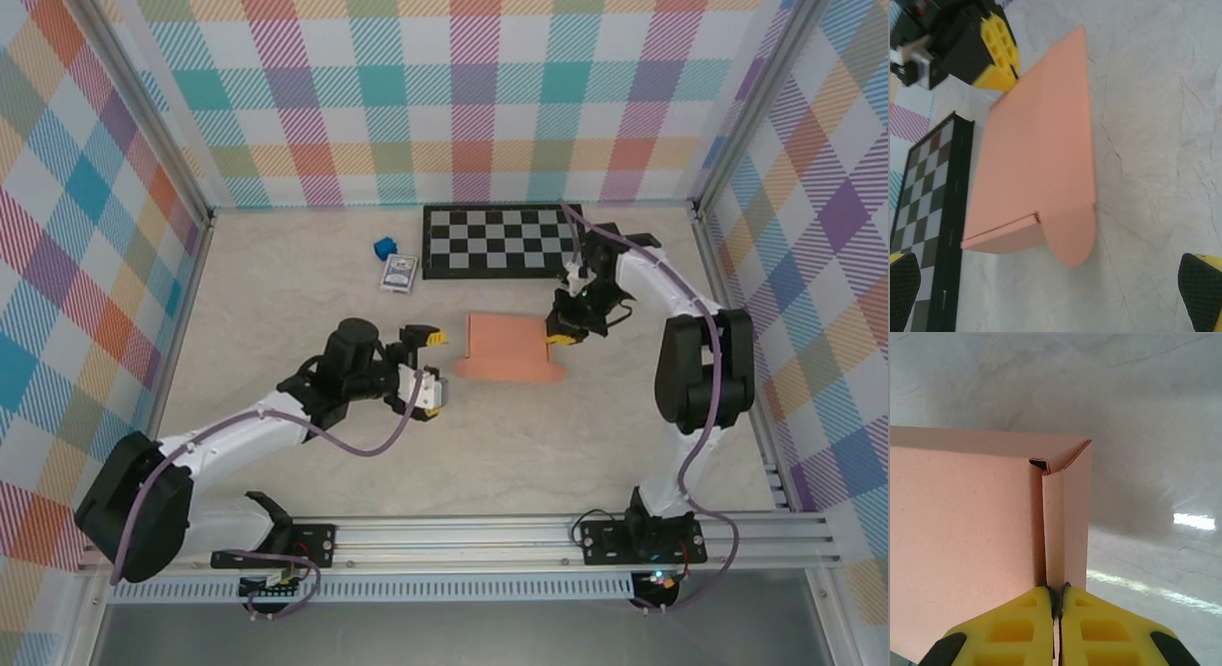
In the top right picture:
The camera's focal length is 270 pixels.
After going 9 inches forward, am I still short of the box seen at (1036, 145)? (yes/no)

no

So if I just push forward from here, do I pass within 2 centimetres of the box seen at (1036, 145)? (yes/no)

yes

